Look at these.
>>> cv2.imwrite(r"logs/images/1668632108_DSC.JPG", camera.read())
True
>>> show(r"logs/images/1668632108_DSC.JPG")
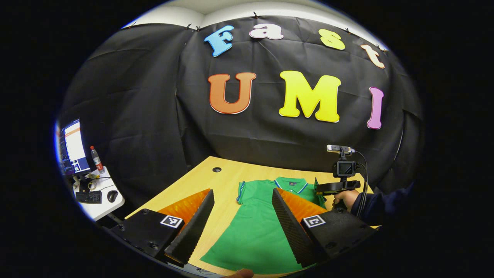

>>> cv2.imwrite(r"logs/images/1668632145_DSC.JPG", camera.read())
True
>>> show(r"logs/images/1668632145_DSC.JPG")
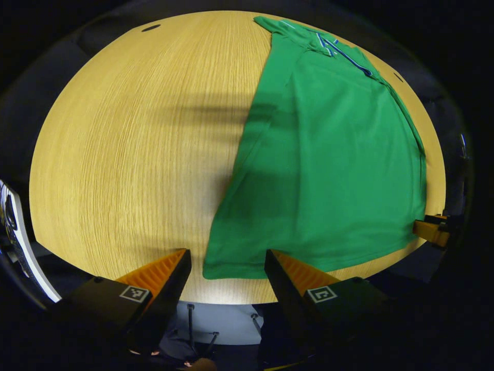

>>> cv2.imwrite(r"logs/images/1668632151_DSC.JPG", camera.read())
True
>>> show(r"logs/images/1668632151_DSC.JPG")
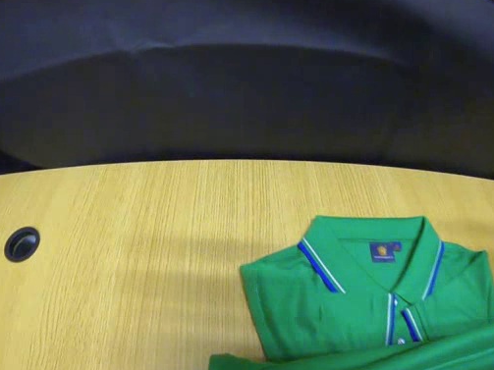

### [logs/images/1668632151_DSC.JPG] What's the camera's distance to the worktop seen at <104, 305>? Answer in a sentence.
Its depth is about 25.1 centimeters.

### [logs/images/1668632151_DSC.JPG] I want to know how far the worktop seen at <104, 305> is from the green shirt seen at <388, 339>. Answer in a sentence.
I'd say 26.6 centimeters.

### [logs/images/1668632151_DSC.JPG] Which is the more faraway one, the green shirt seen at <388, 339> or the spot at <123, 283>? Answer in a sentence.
The spot at <123, 283> sits farther back.

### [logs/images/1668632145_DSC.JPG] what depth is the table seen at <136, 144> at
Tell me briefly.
Looks like 13.8 centimeters.

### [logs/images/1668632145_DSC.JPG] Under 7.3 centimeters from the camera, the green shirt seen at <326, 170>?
Nope

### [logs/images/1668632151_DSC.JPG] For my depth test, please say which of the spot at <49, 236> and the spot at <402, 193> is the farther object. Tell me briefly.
The spot at <402, 193>.

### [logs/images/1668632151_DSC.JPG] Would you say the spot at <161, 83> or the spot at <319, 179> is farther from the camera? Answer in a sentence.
The spot at <319, 179> is further.

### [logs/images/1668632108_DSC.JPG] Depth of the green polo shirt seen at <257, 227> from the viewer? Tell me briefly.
31.9 centimeters from the camera.

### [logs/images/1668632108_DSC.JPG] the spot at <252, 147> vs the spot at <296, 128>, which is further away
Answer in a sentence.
The farther one is the spot at <252, 147>.

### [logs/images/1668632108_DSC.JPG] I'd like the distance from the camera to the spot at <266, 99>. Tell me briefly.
Around 63.0 centimeters.

